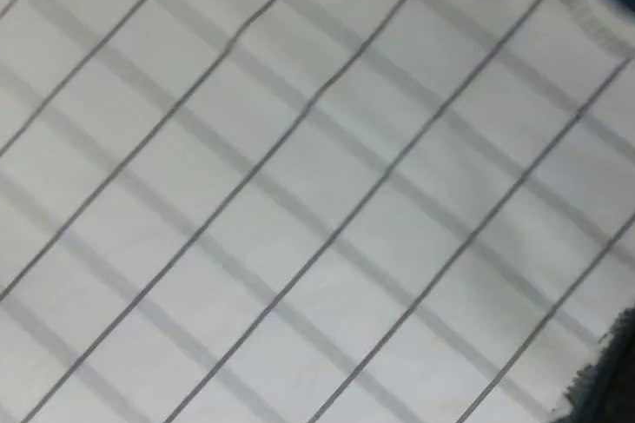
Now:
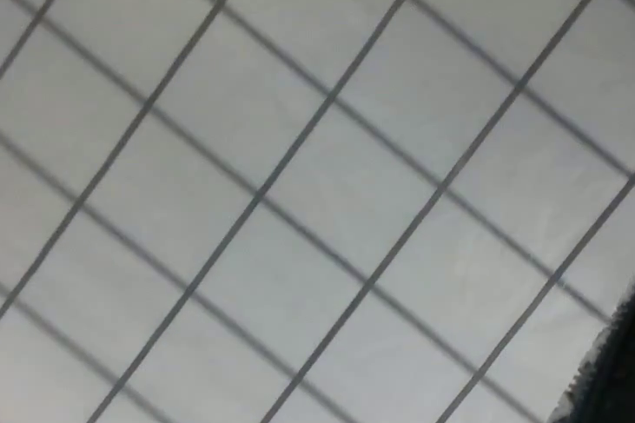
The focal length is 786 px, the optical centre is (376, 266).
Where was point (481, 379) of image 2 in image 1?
out of view
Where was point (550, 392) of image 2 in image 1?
out of view
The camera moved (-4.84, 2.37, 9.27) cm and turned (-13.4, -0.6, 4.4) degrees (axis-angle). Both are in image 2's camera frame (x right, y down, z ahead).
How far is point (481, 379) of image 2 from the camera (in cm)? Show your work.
Match in image 1: out of view, so can't triangulate
Estimated depth ≈ 26.6 cm
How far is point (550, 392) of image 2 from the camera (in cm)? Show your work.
Match in image 1: out of view, so can't triangulate
Estimated depth ≈ 26.4 cm
